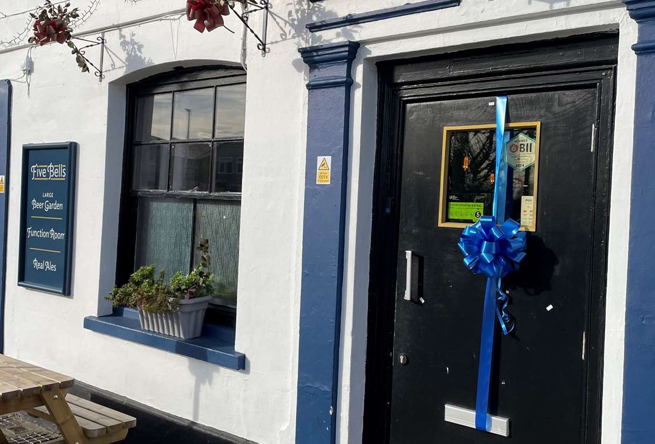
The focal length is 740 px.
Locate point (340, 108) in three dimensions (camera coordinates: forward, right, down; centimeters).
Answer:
(401, 7, -62)

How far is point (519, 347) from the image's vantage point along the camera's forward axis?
348 cm

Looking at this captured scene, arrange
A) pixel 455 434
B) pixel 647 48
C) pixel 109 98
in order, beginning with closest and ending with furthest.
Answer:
pixel 647 48 → pixel 455 434 → pixel 109 98

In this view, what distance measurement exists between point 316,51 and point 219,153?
3.91 ft

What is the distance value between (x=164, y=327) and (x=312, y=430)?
4.57 ft

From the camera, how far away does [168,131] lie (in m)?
5.37

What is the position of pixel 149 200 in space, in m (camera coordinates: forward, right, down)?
(5.54, -1.34, -0.16)

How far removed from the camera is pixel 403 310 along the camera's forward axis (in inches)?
153

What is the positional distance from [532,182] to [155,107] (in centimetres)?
308

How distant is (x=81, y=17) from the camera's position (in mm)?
5717

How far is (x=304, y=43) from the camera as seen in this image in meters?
4.27

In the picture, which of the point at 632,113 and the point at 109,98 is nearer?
the point at 632,113

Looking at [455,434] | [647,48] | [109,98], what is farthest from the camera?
[109,98]

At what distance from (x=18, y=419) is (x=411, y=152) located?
13.7 ft

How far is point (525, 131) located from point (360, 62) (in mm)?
1002

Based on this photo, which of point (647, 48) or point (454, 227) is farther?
point (454, 227)

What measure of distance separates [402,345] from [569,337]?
0.91 m

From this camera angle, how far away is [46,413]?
4636 millimetres

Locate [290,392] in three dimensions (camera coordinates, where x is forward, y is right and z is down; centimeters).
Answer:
(422, -21, 98)

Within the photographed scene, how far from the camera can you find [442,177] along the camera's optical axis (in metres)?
3.74

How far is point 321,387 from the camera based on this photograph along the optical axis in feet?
13.2

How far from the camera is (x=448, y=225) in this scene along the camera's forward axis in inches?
146

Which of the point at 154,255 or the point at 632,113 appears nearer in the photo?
the point at 632,113
